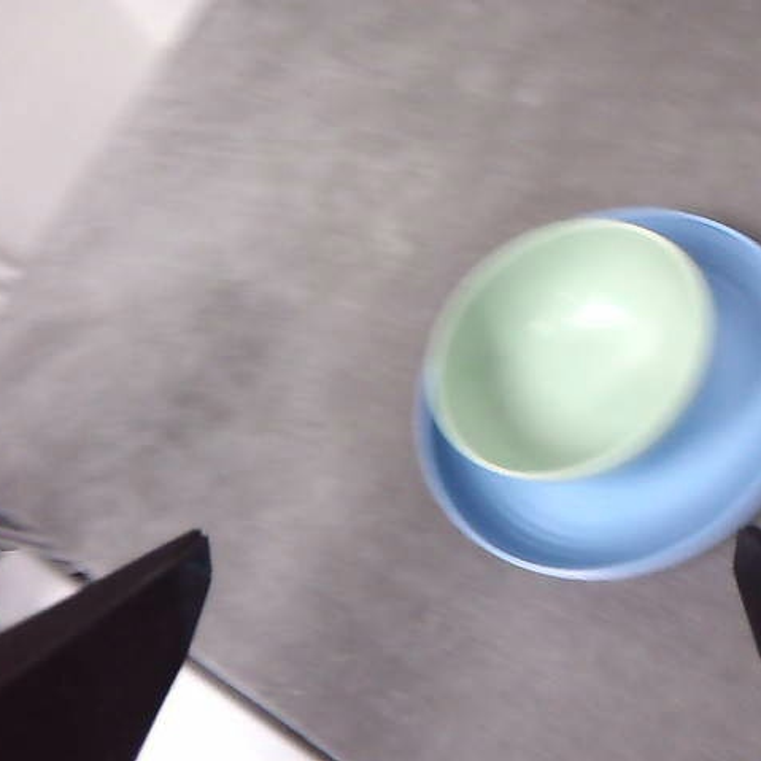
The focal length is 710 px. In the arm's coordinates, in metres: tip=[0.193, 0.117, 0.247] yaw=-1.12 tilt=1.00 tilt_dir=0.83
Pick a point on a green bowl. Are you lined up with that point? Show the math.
Green bowl: at (566, 345)
Spot straight below the gripper: (744, 700)
Offset right in the picture ≈ -0.059 m
Offset up in the picture ≈ 0.179 m
Picture right, in the arm's axes = (cos(yaw), sin(yaw)) = (cos(-1.12), sin(-1.12)) = (0.436, -0.900)
Picture up, in the arm's axes = (-sin(yaw), cos(yaw)) = (0.900, 0.436)
Move = offset right × picture right + offset up × picture up = -0.059 × (0.436, -0.900) + 0.179 × (0.900, 0.436) = (0.135, 0.131) m
Goal = tip + move = (0.193, 0.117) + (0.135, 0.131) = (0.328, 0.248) m
Distance to move = √(0.135² + 0.131²) = 0.188 m
Lined up (within 0.02 m)? 0.188 ≥ 0.02, so no
